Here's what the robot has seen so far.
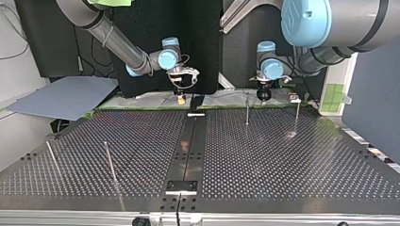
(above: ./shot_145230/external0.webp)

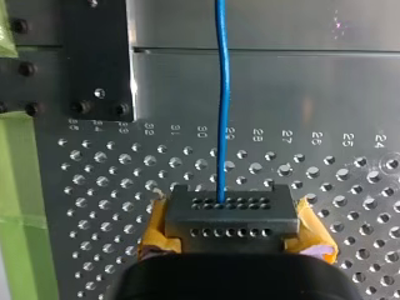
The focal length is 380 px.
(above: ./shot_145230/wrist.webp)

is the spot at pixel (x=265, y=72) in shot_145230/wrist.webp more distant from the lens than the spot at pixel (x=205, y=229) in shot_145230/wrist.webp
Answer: Yes
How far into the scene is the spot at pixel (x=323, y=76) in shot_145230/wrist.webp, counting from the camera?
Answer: 23.9 centimetres
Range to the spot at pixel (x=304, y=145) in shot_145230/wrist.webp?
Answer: 25.5 centimetres
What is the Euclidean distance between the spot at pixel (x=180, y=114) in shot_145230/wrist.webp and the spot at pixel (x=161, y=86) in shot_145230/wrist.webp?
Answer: 2.3 centimetres
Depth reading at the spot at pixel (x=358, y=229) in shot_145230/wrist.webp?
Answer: 26.2 centimetres
